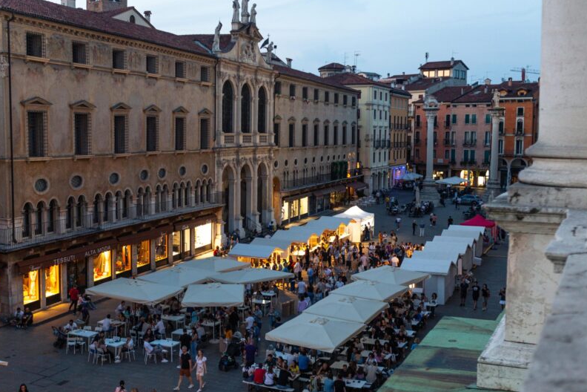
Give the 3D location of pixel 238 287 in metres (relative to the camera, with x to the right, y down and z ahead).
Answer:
(-1.99, 3.30, 24.42)

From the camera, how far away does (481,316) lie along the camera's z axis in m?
26.7

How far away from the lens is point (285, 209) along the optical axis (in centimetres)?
5281

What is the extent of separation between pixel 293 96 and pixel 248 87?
8.45m

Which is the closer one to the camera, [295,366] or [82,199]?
[295,366]

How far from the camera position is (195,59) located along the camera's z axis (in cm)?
3885

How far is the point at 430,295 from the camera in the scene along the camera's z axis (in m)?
29.0

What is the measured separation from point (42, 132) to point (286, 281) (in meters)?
12.7

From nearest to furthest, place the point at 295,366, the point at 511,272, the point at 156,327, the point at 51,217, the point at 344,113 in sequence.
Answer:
the point at 511,272 → the point at 295,366 → the point at 156,327 → the point at 51,217 → the point at 344,113

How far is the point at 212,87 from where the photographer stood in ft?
134

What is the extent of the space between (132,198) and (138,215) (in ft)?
3.25

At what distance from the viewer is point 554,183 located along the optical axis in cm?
708

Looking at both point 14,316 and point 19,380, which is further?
point 14,316

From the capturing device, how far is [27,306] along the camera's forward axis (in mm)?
26788

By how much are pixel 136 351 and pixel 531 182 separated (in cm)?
1802

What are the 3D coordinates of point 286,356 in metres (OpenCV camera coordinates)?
(-0.21, 4.72, 19.89)

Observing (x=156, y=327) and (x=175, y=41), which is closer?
(x=156, y=327)

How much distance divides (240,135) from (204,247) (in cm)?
822

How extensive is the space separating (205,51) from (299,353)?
2458 centimetres

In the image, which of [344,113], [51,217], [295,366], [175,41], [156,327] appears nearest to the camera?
[295,366]

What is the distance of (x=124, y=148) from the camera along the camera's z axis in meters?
33.3

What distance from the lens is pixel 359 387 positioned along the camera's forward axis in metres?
18.1

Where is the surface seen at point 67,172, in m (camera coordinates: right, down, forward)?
(-9.87, -1.02, 29.51)
